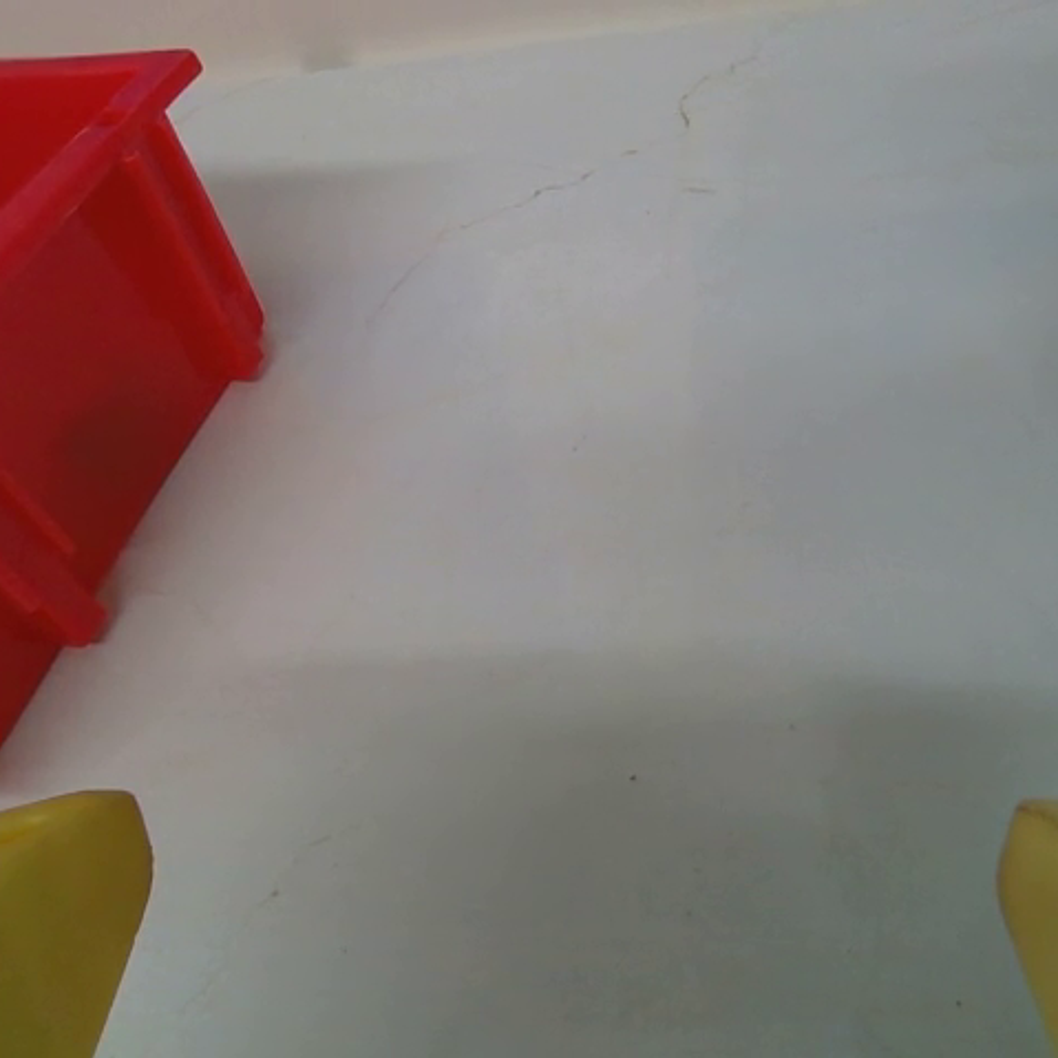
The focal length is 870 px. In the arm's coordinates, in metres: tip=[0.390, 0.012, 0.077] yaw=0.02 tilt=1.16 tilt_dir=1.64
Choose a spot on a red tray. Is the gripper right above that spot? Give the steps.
Red tray: at (60, 308)
Going straight down, the gripper lands at: (618, 981)
Offset right in the image ≈ -0.112 m
Offset up in the image ≈ 0.119 m
Image right, in the arm's axes = (cos(yaw), sin(yaw)) = (cos(0.02), sin(0.02)) = (1.000, 0.020)
Image up, in the arm's axes = (-sin(yaw), cos(yaw)) = (-0.020, 1.000)
Move = offset right × image right + offset up × image up = -0.112 × (1.000, 0.020) + 0.119 × (-0.020, 1.000) = (-0.114, 0.117) m
Target = tip + move = (0.390, 0.012) + (-0.114, 0.117) = (0.276, 0.129) m
Distance to move = √((-0.114)² + 0.117²) = 0.163 m
Lined up (within 0.02 m)? 0.163 ≥ 0.02, so no
